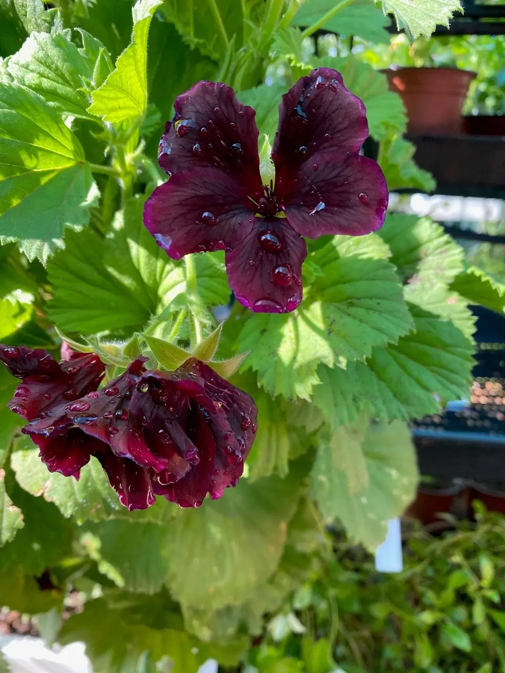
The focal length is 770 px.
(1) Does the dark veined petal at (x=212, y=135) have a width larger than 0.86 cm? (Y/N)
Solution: Y
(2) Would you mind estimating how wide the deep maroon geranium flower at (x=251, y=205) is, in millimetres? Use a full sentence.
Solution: The deep maroon geranium flower at (x=251, y=205) has a width of 47 mm.
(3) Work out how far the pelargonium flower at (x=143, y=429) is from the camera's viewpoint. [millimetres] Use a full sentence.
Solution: Looking through the camera, the pelargonium flower at (x=143, y=429) is about 141 mm away.
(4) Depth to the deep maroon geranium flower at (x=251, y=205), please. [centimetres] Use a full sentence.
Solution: The camera sees the deep maroon geranium flower at (x=251, y=205) at a depth of 16.1 cm.
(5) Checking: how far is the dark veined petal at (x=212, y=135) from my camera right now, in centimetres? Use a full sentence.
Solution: The distance from the camera to the dark veined petal at (x=212, y=135) is 15.3 cm.
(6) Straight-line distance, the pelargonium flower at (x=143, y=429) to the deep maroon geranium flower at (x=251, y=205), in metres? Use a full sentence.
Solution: The real-world distance between the pelargonium flower at (x=143, y=429) and the deep maroon geranium flower at (x=251, y=205) is approximately 0.053 m.
